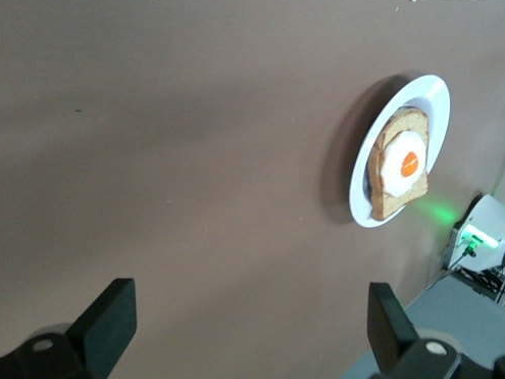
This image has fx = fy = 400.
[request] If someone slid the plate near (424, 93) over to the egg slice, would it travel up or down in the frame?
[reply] Down.
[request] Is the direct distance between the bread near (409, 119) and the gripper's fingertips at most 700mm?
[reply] Yes.
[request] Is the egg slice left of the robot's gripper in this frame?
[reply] No.
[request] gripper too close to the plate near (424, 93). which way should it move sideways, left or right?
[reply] Left.
